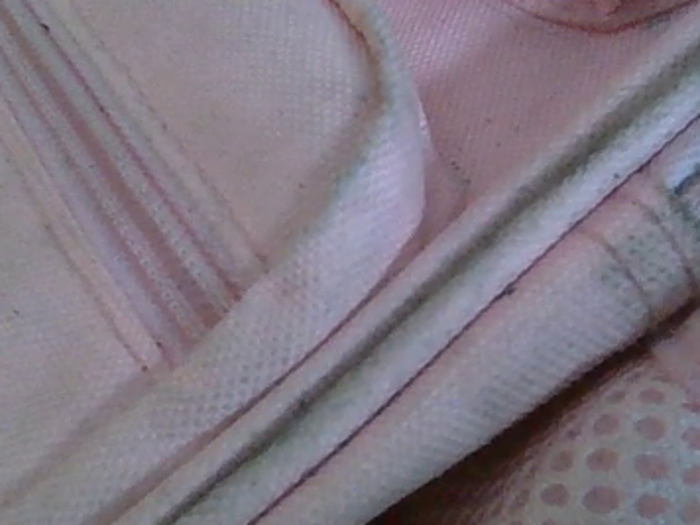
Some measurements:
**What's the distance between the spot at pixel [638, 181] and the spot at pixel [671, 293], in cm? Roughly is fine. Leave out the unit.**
1

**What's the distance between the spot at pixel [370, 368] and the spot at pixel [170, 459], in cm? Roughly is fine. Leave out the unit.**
2

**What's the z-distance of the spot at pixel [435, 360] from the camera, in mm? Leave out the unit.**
67

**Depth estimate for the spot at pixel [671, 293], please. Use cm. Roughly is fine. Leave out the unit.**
7

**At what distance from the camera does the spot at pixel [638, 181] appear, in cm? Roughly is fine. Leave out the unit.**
7

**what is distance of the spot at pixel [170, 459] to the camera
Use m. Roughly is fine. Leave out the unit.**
0.07

